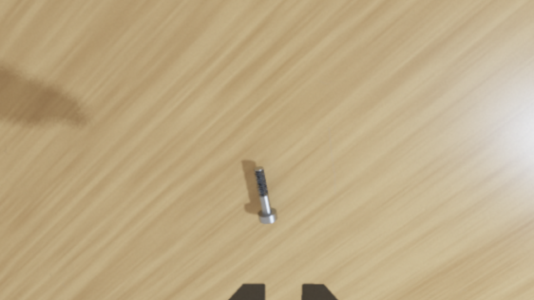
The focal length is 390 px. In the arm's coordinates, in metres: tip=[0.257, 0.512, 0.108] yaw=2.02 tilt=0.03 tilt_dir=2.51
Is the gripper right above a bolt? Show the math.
Bolt: at (264, 198)
Going straight down, the gripper lands at: (279, 174)
Offset right in the image: about -0.009 m
Offset up in the image: about -0.011 m
Image right, in the arm's axes = (cos(yaw), sin(yaw)) = (cos(2.02), sin(2.02)) = (-0.434, 0.901)
Image up, in the arm's axes = (-sin(yaw), cos(yaw)) = (-0.901, -0.434)
Move = offset right * image right + offset up * image up = -0.009 * (-0.434, 0.901) + (-0.011) * (-0.901, -0.434) = (0.014, -0.003) m
Goal = tip + move = (0.257, 0.512) + (0.014, -0.003) = (0.271, 0.509) m
Length of the move = sqrt(0.014^2 + (-0.003)^2) = 0.014 m
Lined up (within 0.02 m)? 0.014 < 0.02, so yes
